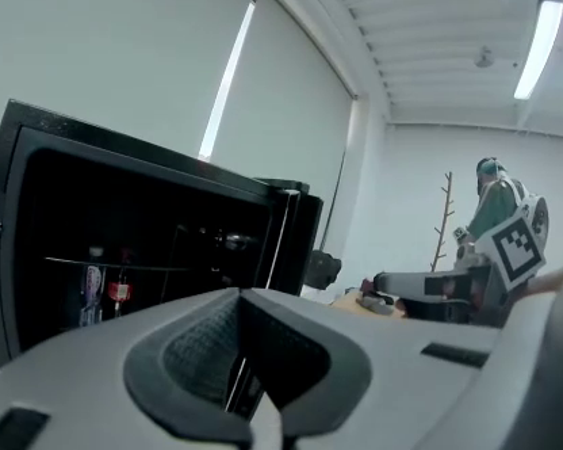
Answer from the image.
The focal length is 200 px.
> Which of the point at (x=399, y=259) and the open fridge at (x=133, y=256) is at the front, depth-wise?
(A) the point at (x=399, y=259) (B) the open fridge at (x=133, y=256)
B
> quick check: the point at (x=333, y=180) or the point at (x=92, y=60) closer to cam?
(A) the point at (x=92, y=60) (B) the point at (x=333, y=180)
A
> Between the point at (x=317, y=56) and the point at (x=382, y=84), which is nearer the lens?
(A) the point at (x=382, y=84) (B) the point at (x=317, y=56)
B
